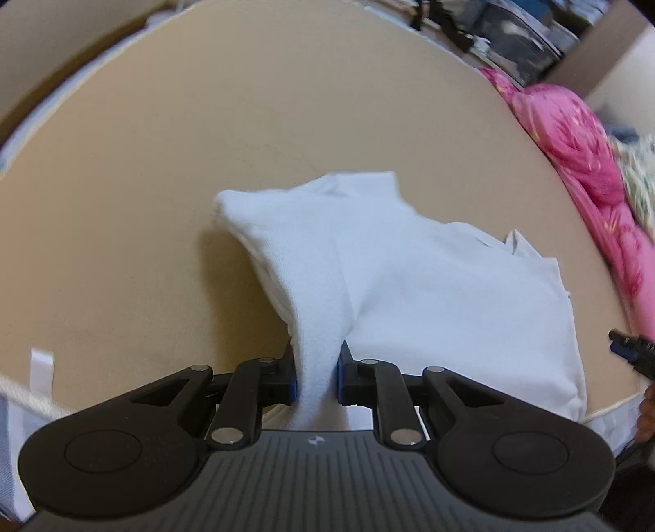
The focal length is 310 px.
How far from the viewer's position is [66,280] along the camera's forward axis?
0.183m

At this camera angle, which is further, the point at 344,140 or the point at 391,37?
the point at 391,37

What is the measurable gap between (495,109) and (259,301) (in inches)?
45.39

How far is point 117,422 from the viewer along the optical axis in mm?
57

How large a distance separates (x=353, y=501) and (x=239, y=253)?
228mm

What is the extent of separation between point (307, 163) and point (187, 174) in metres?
0.135

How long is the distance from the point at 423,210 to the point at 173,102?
1.150ft

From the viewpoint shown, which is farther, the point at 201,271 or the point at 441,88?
the point at 441,88

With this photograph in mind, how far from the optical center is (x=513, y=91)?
1122 mm

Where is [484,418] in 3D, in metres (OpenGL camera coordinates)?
(0.041, -0.036, -0.062)

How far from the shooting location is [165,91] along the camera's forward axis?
31.5 cm

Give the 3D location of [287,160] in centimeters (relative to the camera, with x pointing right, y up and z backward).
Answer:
(-3.5, 12.6, -32.5)

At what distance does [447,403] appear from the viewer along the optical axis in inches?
2.88

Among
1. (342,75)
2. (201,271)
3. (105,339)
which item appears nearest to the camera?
(105,339)

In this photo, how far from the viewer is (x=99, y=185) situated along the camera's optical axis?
229mm

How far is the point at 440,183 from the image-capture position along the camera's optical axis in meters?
0.427

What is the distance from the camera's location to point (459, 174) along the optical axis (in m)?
0.469
